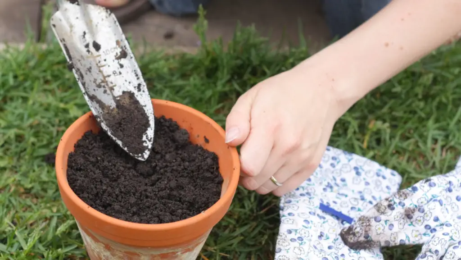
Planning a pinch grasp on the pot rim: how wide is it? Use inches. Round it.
6 in

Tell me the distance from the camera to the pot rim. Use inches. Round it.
24 in

